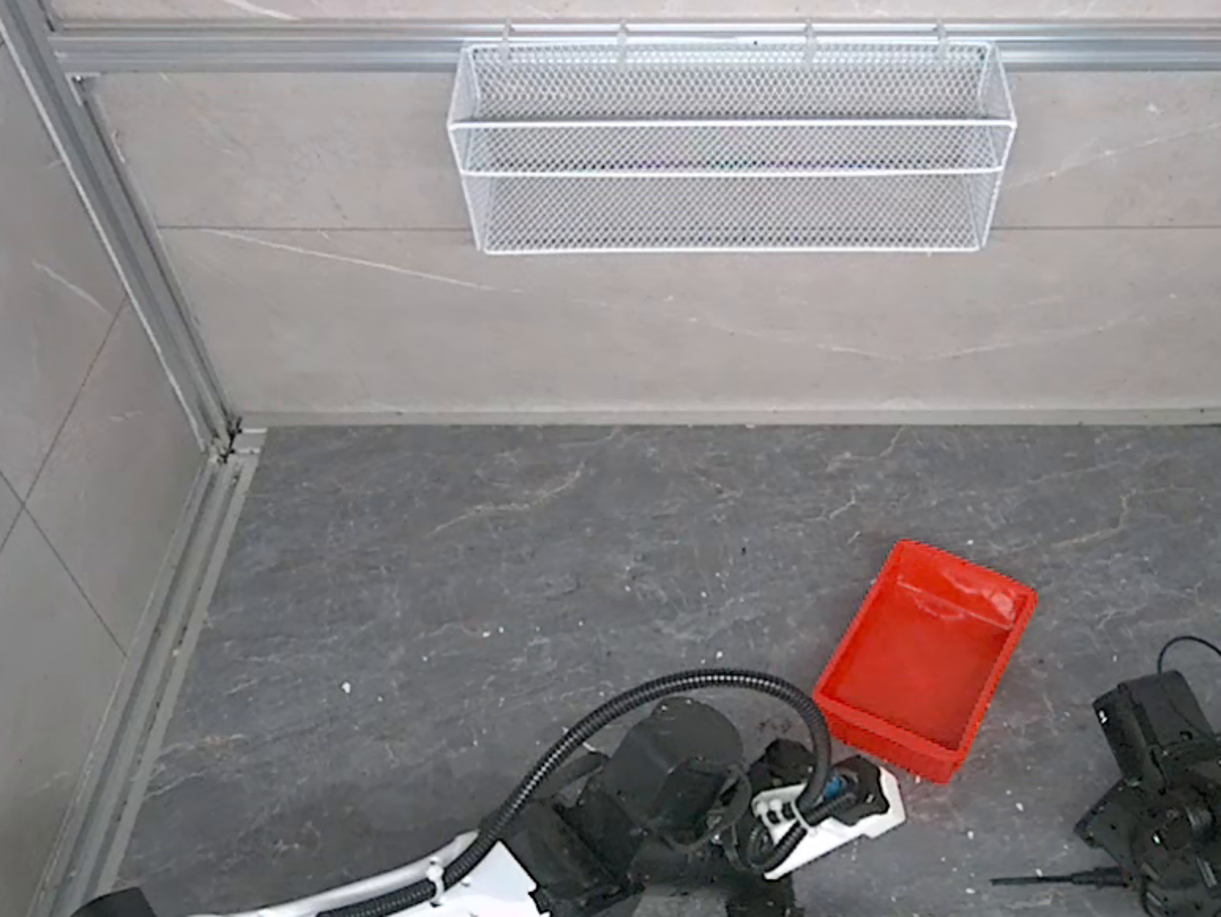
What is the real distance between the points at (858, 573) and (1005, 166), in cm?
40.3
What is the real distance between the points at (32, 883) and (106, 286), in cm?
53.2
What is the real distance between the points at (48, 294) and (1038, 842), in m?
0.948
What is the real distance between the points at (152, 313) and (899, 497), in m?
0.757
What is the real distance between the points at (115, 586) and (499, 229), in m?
0.495
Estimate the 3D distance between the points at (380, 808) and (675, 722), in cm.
42.2
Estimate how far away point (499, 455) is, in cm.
121.1
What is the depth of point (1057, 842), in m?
0.936
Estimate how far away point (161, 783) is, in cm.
96.9
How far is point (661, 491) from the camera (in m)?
1.176
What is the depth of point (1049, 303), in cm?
115.4
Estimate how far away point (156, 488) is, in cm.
116.9
